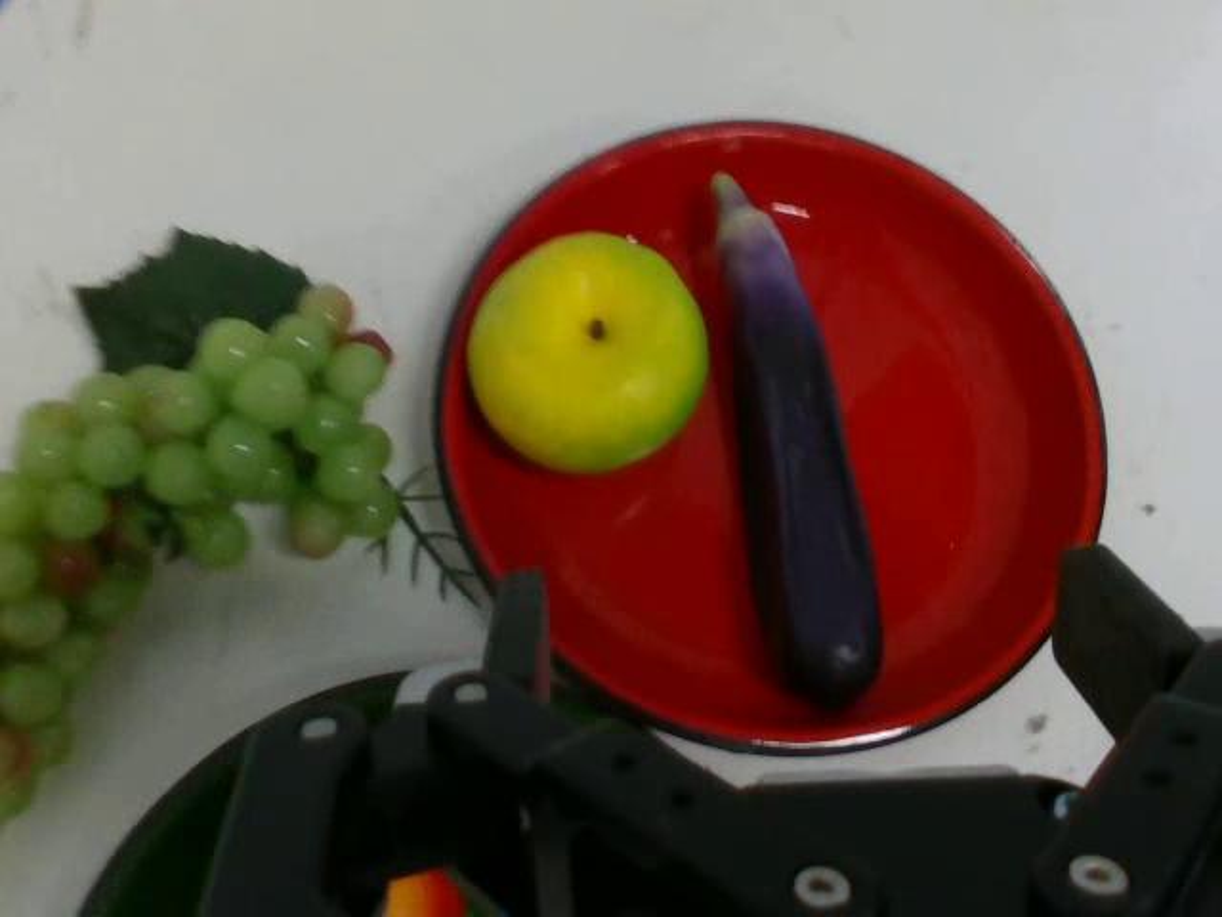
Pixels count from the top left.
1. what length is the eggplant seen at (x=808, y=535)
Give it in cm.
18.3 centimeters
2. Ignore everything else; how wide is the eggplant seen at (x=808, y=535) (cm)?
3.8 centimeters
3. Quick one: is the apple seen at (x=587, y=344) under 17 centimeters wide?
yes
